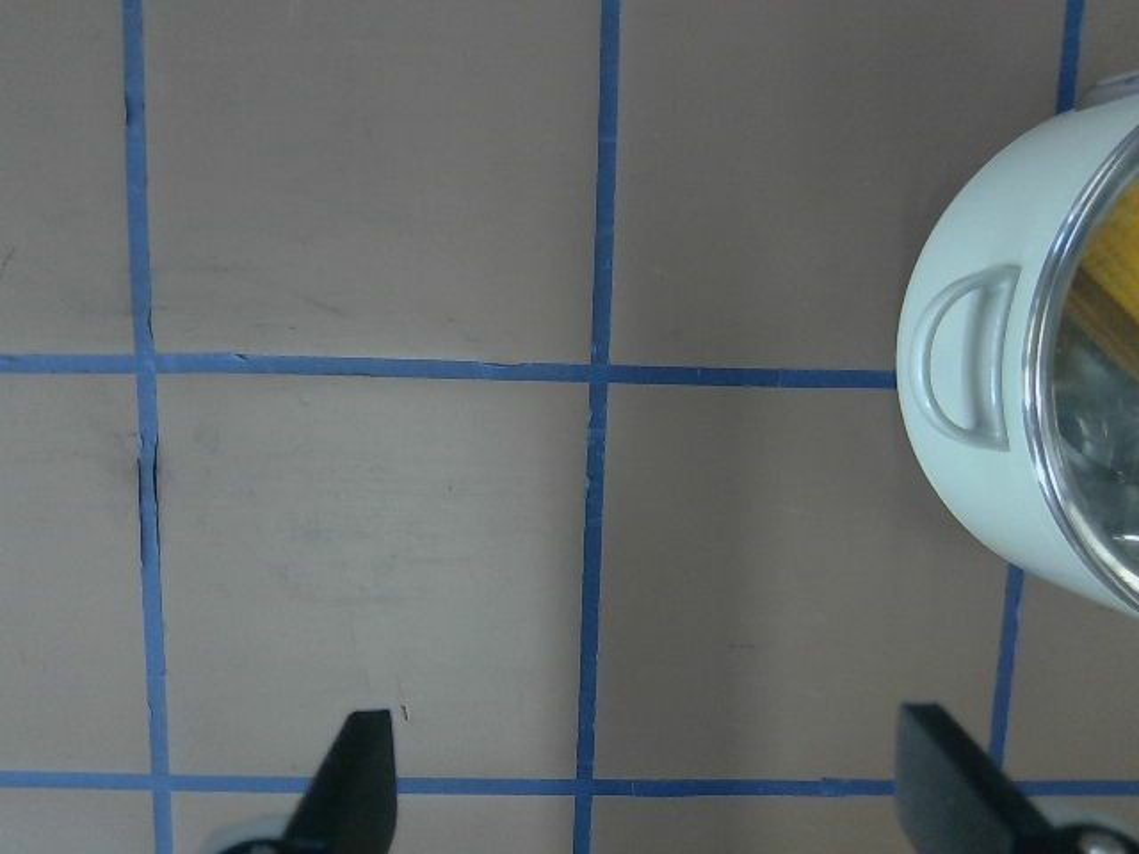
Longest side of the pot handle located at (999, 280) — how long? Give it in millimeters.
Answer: 65 millimeters
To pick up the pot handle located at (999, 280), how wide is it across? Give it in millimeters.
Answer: 35 millimeters
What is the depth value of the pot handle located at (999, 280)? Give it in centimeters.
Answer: 32.5 centimeters
